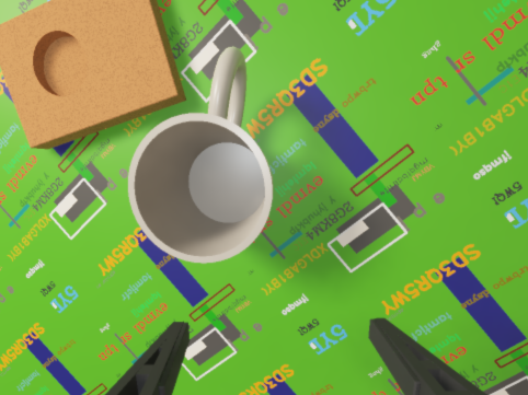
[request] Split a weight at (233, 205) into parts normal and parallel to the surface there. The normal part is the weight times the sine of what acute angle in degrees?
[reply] 90°
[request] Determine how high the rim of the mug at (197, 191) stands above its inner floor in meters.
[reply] 0.060 meters
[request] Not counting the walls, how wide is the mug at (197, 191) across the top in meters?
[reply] 0.066 meters
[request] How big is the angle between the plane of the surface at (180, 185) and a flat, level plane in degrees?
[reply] 84°
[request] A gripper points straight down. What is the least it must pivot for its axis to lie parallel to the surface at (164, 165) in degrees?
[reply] 4°
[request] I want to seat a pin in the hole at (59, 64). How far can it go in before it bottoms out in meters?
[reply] 0.008 meters
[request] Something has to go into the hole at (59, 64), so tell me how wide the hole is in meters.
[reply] 0.042 meters
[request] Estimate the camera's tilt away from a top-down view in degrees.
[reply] 9°
